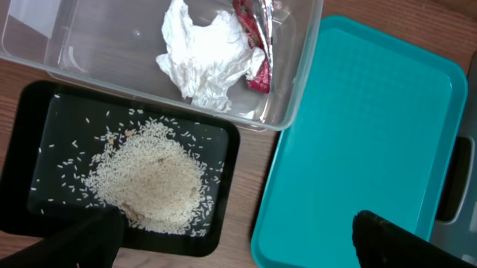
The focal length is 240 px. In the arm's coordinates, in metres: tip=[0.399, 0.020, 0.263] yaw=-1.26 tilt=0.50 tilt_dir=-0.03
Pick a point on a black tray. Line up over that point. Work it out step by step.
Black tray: at (50, 120)
Going straight down, the gripper lands at: (205, 159)
Error right in the image ≈ -0.208 m
Error up in the image ≈ 0.052 m
Image right, in the arm's axes = (cos(yaw), sin(yaw)) = (cos(-1.26), sin(-1.26)) = (0.306, -0.952)
Image up, in the arm's axes = (-sin(yaw), cos(yaw)) = (0.952, 0.306)
Move = error right × image right + error up × image up = -0.208 × (0.306, -0.952) + 0.052 × (0.952, 0.306) = (-0.014, 0.214) m
Target = tip + move = (0.399, 0.020) + (-0.014, 0.214) = (0.385, 0.234) m
Length of the move = √((-0.014)² + 0.214²) = 0.214 m
Lined up to begin with (within 0.02 m)? 0.214 ≥ 0.02, so no
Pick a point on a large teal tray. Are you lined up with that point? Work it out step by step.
Large teal tray: at (367, 142)
Going straight down, the gripper lands at: (205, 159)
Error right in the image ≈ 0.267 m
Error up in the image ≈ 0.026 m
Image right, in the arm's axes = (cos(yaw), sin(yaw)) = (cos(-1.26), sin(-1.26)) = (0.306, -0.952)
Image up, in the arm's axes = (-sin(yaw), cos(yaw)) = (0.952, 0.306)
Move = error right × image right + error up × image up = 0.267 × (0.306, -0.952) + 0.026 × (0.952, 0.306) = (0.106, -0.246) m
Target = tip + move = (0.399, 0.020) + (0.106, -0.246) = (0.505, -0.226) m
Length of the move = √(0.106² + (-0.246)²) = 0.268 m
Lined up (within 0.02 m)? 0.268 ≥ 0.02, so no
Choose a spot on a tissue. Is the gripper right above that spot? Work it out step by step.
Tissue: at (211, 56)
Going straight down, the gripper lands at: (205, 159)
Error right in the image ≈ 0.004 m
Error up in the image ≈ 0.140 m
Image right, in the arm's axes = (cos(yaw), sin(yaw)) = (cos(-1.26), sin(-1.26)) = (0.306, -0.952)
Image up, in the arm's axes = (-sin(yaw), cos(yaw)) = (0.952, 0.306)
Move = error right × image right + error up × image up = 0.004 × (0.306, -0.952) + 0.140 × (0.952, 0.306) = (0.135, 0.039) m
Target = tip + move = (0.399, 0.020) + (0.135, 0.039) = (0.534, 0.059) m
Length of the move = √(0.135² + 0.039²) = 0.141 m
Lined up (within 0.02 m)? 0.141 ≥ 0.02, so no
